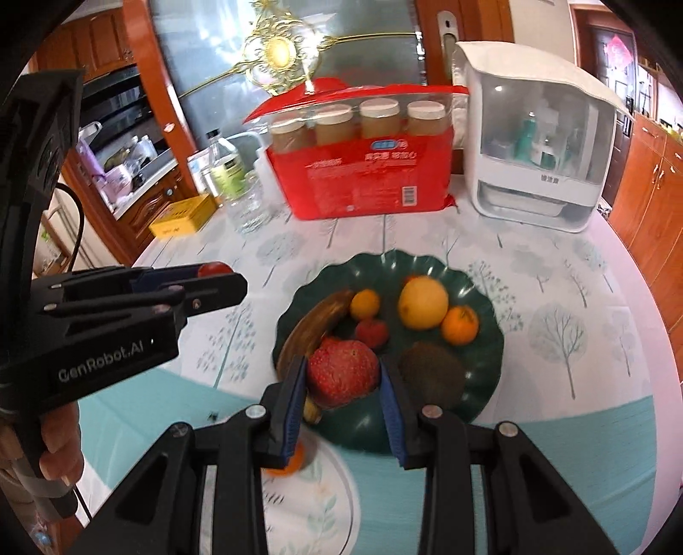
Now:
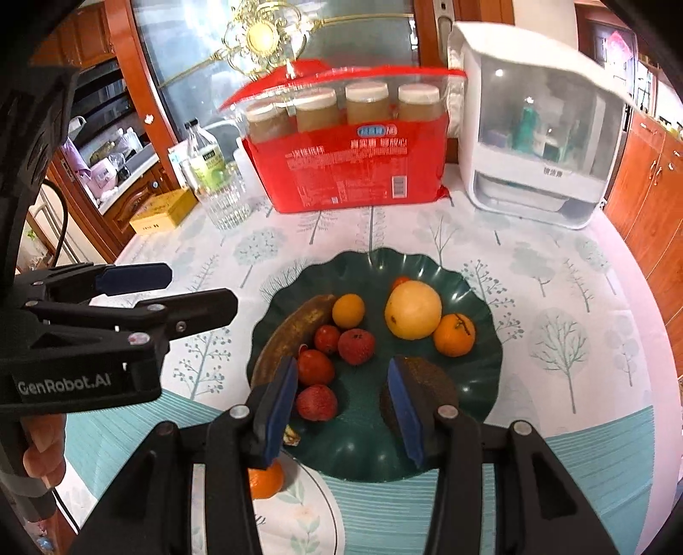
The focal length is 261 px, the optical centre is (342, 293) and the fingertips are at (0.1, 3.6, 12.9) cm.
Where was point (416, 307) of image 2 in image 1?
[425, 301]
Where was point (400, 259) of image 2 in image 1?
[410, 260]
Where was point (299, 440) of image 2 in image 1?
[321, 417]
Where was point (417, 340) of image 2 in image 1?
[426, 330]
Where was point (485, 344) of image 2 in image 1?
[488, 334]
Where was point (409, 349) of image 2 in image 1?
[418, 337]
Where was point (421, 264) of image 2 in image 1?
[430, 264]
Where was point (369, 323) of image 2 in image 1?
[383, 314]
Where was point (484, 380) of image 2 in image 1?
[487, 366]
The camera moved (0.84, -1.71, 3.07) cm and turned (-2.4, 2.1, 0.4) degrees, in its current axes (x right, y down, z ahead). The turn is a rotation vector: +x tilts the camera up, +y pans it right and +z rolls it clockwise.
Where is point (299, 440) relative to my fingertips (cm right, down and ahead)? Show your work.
In image 1: (321, 417)
Lens distortion: too large to triangulate
Depth ≈ 17.8 cm
Right of the camera ≈ -3.4 cm
Down from the camera ≈ 11.4 cm
From the fingertips = (right, down, depth) − fingertips = (-3.4, 11.4, 17.8) − (0.1, 3.6, 12.9) = (-3.5, 7.8, 4.9) cm
Is that point where the fingertips would close? no
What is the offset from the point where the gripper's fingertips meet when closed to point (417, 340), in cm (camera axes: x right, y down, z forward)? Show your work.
In image 1: (426, 330)
Lens distortion: small
Without the rotation = (426, 330) rotated by (2.4, -2.1, -0.4) degrees = (415, 318)
Parallax in y = 318 − 340 = -22 px
Pixels from centre = 318 − 293 = 25 px
Depth = (focal length × move down − pixels from centre × move ahead) / parallax = (261 × (-1.71) − 25 × 3.07) / (-22) = (-446.31 − 76.75) / (-22) = -523.06 / (-22) = 23.8 cm
Right of the camera ≈ 7.1 cm
Down from the camera ≈ 4.4 cm
From the fingertips = (right, down, depth) − fingertips = (7.1, 4.4, 23.8) − (0.1, 3.6, 12.9) = (7.0, 0.8, 10.9) cm
Is that point where the fingertips would close? no
